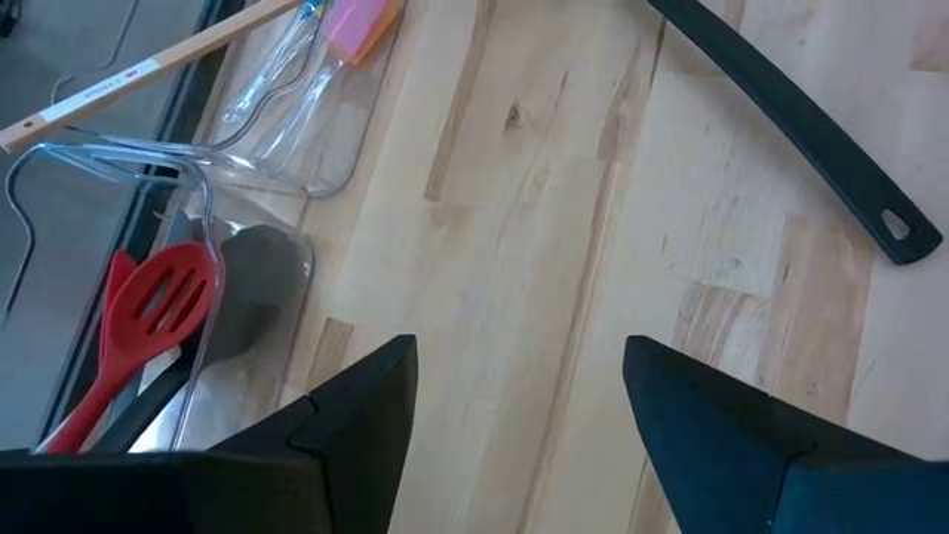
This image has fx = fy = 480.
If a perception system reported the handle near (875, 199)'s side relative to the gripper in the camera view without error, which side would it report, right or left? Right
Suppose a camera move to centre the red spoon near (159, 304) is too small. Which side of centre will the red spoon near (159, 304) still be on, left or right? Left
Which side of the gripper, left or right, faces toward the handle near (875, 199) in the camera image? Right
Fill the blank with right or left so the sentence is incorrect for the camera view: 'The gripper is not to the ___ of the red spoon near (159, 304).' Right
